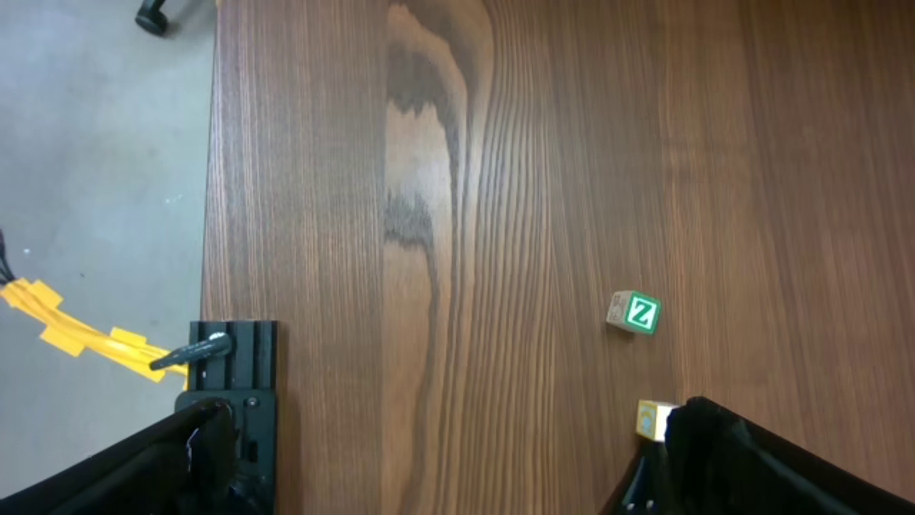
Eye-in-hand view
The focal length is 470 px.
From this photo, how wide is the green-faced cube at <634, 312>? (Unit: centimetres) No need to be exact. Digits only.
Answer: 4
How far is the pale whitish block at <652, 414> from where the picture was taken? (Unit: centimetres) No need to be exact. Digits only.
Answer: 41
